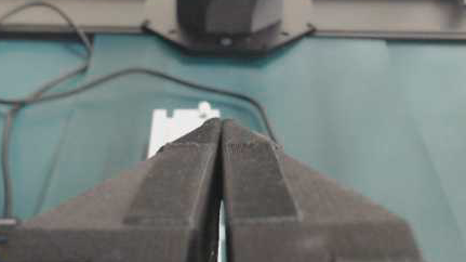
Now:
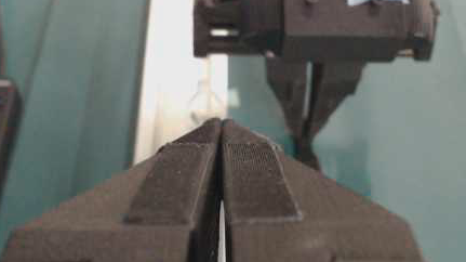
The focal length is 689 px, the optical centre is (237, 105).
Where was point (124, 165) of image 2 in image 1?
out of view
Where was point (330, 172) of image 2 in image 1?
out of view
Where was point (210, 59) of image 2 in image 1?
hidden
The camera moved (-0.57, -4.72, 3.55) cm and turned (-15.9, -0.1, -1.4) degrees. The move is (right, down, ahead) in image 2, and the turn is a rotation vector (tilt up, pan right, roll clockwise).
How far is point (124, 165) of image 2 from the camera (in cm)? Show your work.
Match in image 1: out of view, so can't triangulate
Depth by eye ≈ 47.4 cm
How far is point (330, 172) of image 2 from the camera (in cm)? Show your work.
Match in image 1: out of view, so can't triangulate
Depth by eye ≈ 47.7 cm
